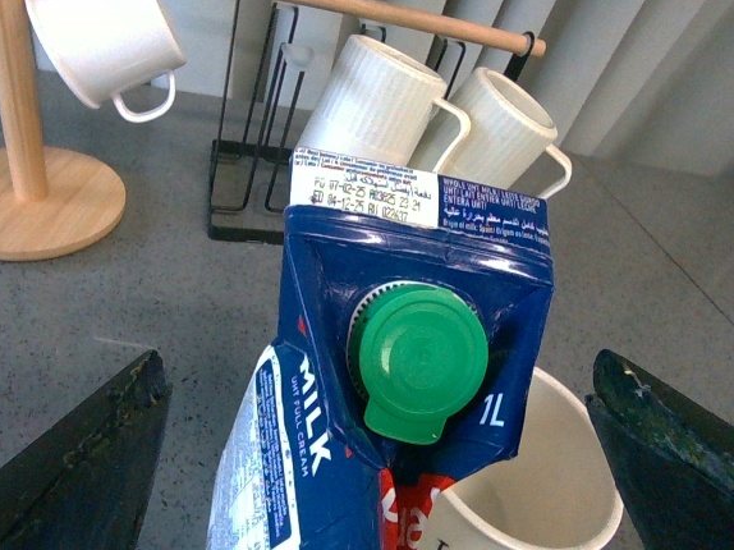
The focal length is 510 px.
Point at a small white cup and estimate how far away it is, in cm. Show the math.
Location: (106, 33)
Edges: (55, 68), (170, 22)
Span in pixels = √((170 - 55)² + (68 - 22)²) = 124 px
Actual span ≈ 7.0 cm
Depth = focal length · actual span / span in pixels = 510 · 7.0 / 124 = 28.8 cm
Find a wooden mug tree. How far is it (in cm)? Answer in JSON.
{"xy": [18, 127], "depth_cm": 32.5}
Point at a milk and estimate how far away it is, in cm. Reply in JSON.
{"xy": [414, 269], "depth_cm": 11.3}
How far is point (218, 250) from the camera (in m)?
0.392
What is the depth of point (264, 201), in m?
0.446
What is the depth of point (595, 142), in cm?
73.9
